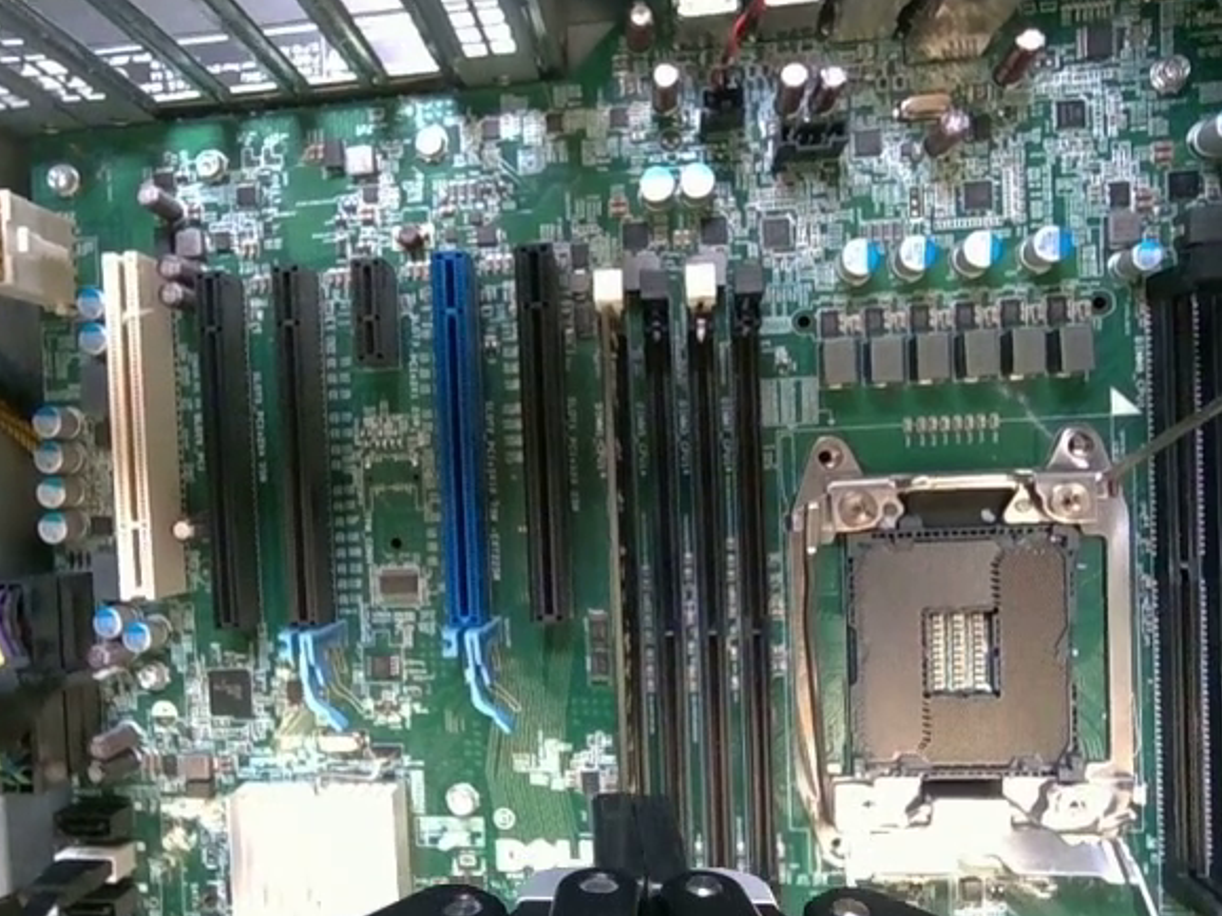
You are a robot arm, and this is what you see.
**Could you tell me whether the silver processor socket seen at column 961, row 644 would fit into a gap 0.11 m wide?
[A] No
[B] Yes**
B

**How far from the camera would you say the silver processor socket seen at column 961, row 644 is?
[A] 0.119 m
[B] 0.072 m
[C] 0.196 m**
C

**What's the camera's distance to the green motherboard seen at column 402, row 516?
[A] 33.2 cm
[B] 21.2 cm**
B

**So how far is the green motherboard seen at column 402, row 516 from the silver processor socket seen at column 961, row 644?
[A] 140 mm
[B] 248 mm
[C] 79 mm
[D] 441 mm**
A

